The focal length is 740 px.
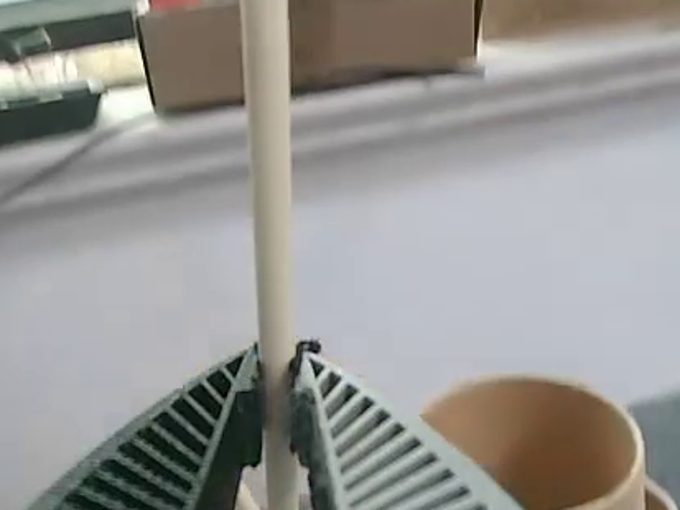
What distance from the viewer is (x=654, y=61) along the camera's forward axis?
0.453 meters

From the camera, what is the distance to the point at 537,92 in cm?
44.2

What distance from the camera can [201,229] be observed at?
0.440 metres

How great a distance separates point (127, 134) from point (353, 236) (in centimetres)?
15.6

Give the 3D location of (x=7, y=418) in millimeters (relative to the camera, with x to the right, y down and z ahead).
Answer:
(-203, 100, 443)

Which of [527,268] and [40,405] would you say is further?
[527,268]

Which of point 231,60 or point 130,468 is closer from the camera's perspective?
point 130,468

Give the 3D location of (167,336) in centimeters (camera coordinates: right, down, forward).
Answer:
(-10.7, 5.1, 45.6)

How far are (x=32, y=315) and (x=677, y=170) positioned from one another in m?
0.429

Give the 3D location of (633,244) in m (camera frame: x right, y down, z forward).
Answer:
(0.202, -0.007, 0.531)

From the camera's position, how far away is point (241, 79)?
394 millimetres

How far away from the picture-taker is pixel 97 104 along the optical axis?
1.280ft

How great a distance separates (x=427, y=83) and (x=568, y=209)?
0.512 feet

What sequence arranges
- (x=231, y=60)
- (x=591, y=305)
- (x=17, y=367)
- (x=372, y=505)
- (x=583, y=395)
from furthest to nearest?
(x=591, y=305) > (x=17, y=367) > (x=231, y=60) > (x=583, y=395) > (x=372, y=505)

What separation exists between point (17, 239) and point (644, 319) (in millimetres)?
430

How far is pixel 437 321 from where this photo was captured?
50.6cm

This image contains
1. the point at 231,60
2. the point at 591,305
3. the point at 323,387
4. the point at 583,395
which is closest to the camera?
the point at 323,387

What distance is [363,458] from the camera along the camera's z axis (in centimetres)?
10.2

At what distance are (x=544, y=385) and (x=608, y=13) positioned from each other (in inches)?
12.62

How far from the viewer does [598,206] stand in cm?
51.3

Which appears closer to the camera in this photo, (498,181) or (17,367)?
(17,367)

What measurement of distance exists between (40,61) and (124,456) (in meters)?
0.692

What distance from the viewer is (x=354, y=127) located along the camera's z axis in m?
0.417
